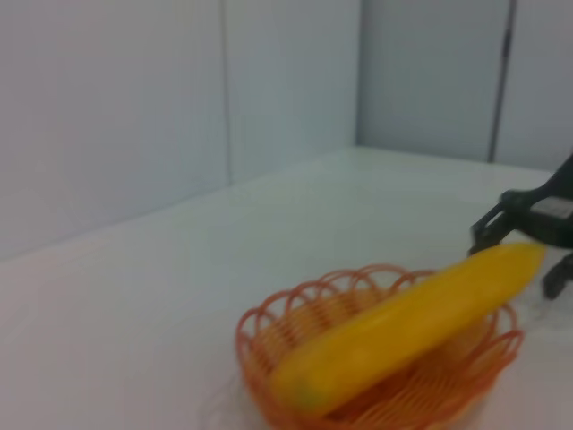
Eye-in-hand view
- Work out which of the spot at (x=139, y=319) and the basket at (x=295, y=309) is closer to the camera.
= basket at (x=295, y=309)
